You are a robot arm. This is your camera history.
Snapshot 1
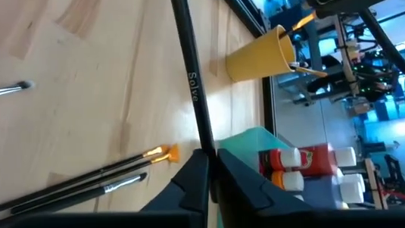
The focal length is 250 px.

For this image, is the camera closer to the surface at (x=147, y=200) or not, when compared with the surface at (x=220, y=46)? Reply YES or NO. YES
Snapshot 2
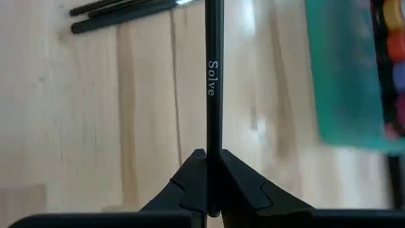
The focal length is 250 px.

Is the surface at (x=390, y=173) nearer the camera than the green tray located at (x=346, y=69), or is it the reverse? the green tray located at (x=346, y=69)
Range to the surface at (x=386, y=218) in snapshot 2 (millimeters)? about 35 mm
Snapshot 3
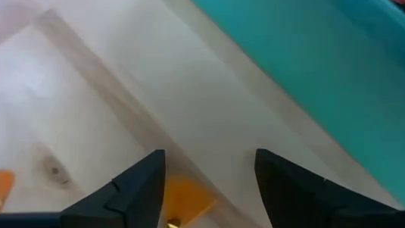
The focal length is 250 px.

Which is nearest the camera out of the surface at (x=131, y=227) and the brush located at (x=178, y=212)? the surface at (x=131, y=227)
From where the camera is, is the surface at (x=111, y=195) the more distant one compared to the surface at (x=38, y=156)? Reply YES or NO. NO
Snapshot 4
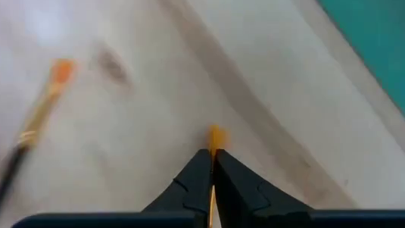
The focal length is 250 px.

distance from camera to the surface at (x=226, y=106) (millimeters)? about 119 mm
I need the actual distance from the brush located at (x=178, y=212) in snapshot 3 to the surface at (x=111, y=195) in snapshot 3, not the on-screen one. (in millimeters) about 50 mm
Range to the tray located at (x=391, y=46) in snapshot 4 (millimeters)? about 126 mm
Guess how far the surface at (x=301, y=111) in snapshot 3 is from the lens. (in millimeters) about 123 mm
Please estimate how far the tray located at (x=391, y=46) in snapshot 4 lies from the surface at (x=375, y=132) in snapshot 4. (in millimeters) about 44 mm
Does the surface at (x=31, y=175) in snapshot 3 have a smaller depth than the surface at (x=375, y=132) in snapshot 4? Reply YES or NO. YES
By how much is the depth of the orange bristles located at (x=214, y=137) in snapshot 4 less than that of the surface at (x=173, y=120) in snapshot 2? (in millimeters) 72 mm
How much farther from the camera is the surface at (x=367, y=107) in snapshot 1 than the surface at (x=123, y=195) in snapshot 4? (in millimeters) 4553 mm
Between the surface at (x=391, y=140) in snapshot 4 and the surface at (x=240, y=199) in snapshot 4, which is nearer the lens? the surface at (x=240, y=199) in snapshot 4
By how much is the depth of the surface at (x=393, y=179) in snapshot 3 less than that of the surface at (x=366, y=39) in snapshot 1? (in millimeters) 3139 mm
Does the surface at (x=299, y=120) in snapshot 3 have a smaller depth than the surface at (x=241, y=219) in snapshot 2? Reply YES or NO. NO
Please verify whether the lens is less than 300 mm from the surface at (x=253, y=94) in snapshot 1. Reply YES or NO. NO
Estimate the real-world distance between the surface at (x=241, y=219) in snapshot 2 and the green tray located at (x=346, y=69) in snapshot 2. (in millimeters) about 253 mm
